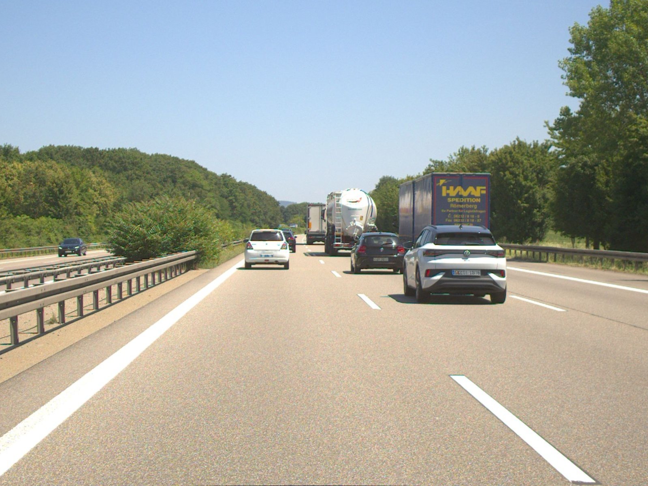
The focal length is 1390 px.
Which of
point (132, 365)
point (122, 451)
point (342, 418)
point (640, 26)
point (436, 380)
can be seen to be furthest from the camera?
point (640, 26)

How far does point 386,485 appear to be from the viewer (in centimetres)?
820

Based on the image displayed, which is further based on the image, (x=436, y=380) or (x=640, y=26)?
(x=640, y=26)

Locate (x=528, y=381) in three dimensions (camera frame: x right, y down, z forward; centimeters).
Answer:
(205, 138, 1399)

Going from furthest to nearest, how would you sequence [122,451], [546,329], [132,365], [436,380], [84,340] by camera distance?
[546,329], [84,340], [132,365], [436,380], [122,451]

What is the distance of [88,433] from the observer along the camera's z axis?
10.3m

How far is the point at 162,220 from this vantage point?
50149 millimetres

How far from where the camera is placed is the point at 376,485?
825 centimetres

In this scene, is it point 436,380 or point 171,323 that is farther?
point 171,323

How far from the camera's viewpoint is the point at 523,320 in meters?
23.5

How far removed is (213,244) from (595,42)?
28.6 meters

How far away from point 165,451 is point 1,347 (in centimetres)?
861

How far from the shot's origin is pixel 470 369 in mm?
15135

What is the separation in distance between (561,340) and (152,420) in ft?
31.3

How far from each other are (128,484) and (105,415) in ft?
9.97

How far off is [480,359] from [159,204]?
35.9 m

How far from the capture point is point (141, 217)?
49697 mm

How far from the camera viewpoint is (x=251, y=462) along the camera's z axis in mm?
9014

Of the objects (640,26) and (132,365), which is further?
(640,26)

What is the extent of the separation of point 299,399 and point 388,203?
2552 inches

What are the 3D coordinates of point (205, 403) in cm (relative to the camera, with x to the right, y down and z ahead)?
(-102, 138, 1197)

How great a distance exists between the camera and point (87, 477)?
8.44 m

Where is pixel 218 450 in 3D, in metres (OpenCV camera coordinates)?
(-0.73, 1.41, 9.51)
